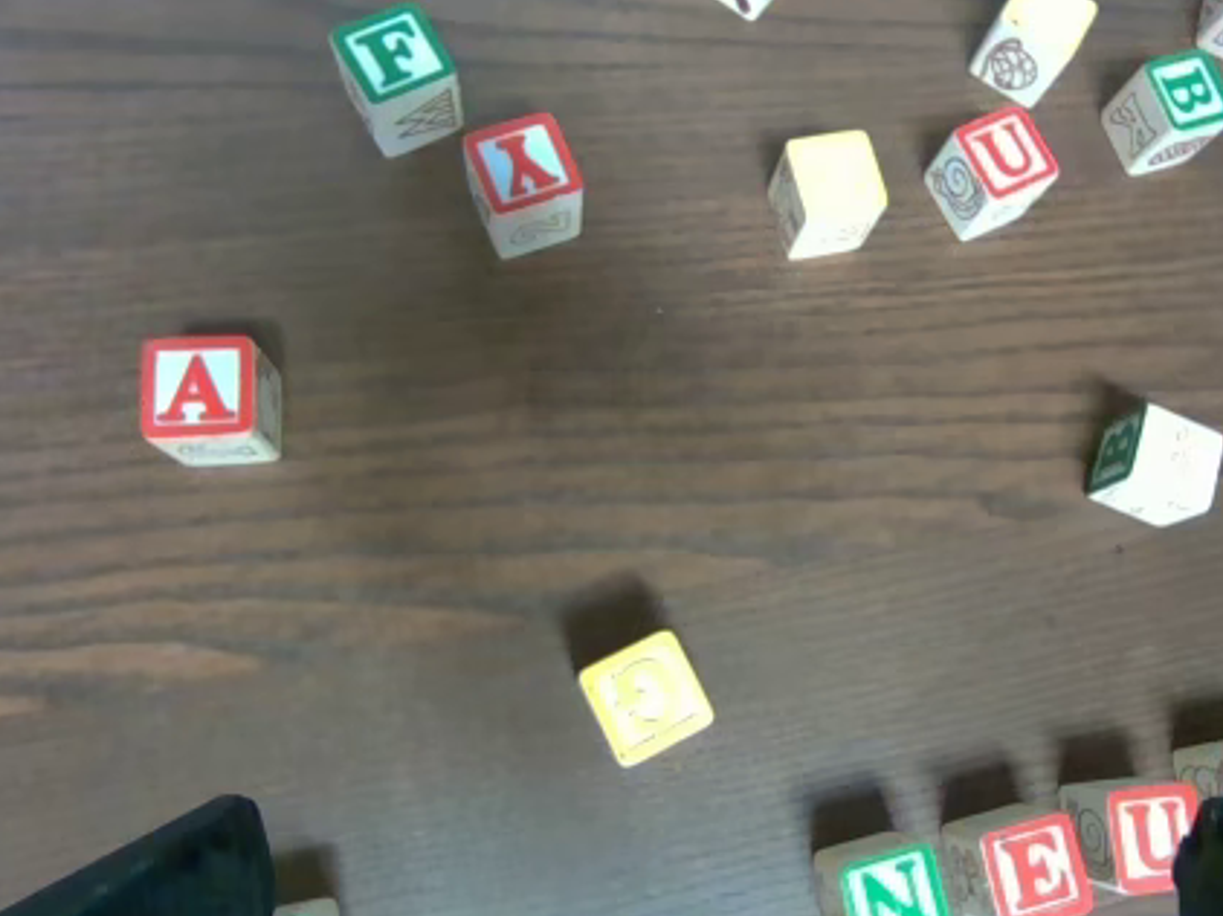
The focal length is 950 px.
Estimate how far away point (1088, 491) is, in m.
0.341
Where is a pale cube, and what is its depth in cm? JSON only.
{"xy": [1163, 450], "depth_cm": 31.5}
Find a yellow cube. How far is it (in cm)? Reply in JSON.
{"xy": [830, 198], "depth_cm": 31.3}
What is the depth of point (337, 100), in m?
0.324
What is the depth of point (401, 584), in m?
0.295
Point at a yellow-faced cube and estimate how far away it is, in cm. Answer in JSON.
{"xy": [647, 702], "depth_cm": 27.1}
